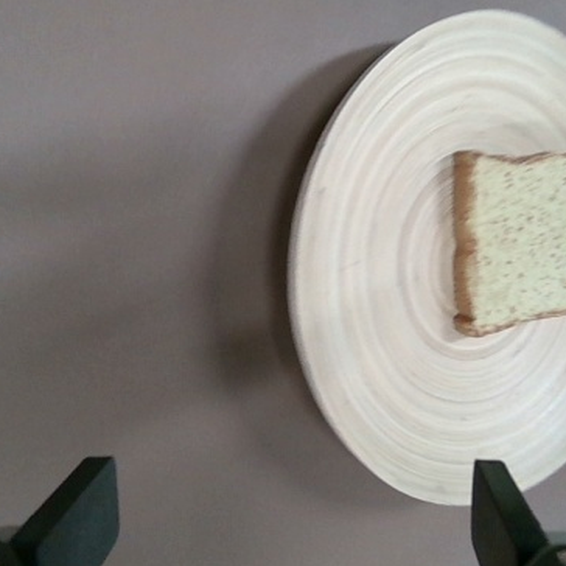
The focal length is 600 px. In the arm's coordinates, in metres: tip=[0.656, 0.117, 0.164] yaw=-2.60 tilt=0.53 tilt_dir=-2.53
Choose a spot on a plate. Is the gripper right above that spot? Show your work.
Plate: at (423, 400)
Spot straight below the gripper: (152, 381)
Offset right in the picture ≈ 0.163 m
Offset up in the picture ≈ -0.032 m
Picture right, in the arm's axes = (cos(yaw), sin(yaw)) = (cos(-2.60), sin(-2.60)) = (-0.857, -0.516)
Picture up, in the arm's axes = (-sin(yaw), cos(yaw)) = (0.516, -0.857)
Move = offset right × picture right + offset up × picture up = 0.163 × (-0.857, -0.516) + (-0.032) × (0.516, -0.857) = (-0.156, -0.057) m
Goal = tip + move = (0.656, 0.117) + (-0.156, -0.057) = (0.500, 0.060) m
Length of the move = √((-0.156)² + (-0.057)²) = 0.166 m
Lined up (within 0.02 m)? 0.166 ≥ 0.02, so no
